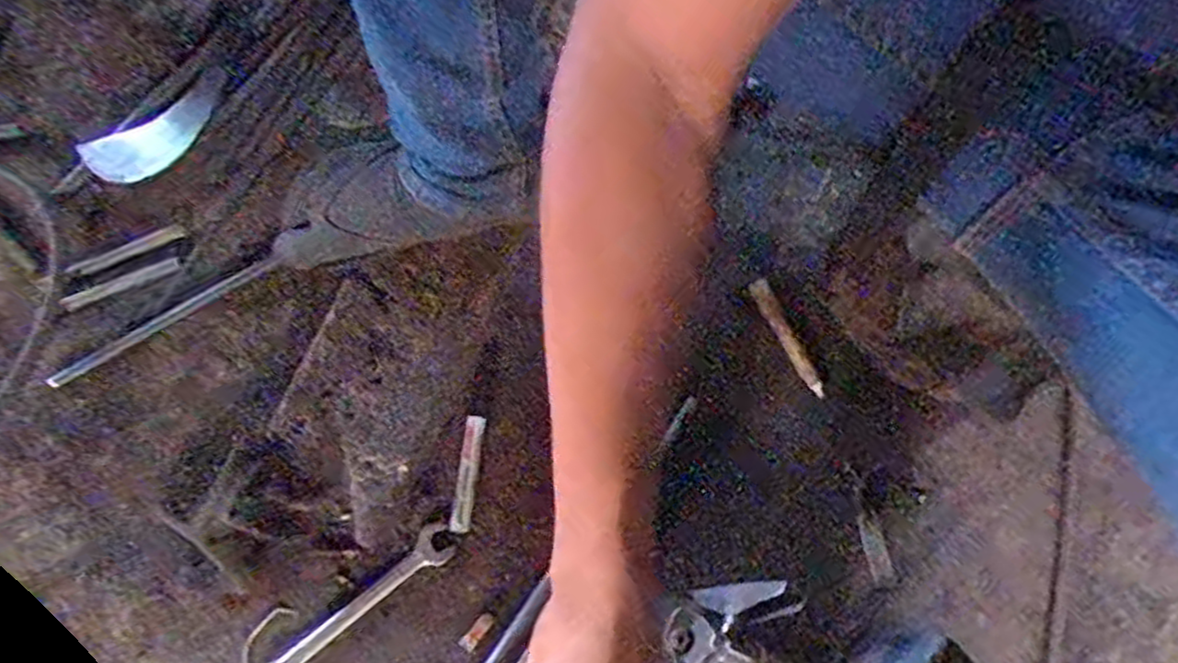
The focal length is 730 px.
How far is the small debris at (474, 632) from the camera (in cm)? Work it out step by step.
Opposite edges: (492, 614), (463, 649)
Physical size ≈ 3.9 cm
Size in the image = √((492 − 463)² + (649 − 614)²) = 45 px
Depth = focal length × physical size ÷ size in the image = 730 × 3.9 ÷ 45 = 63.3 cm
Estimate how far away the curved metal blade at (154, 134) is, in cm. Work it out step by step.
Opposite edges: (80, 160), (227, 77)
Physical size ≈ 15.8 cm
Size in the image = √((227 − 80)² + (160 − 77)²) = 169 px
Depth = focal length × physical size ÷ size in the image = 730 × 15.8 ÷ 169 = 68.2 cm
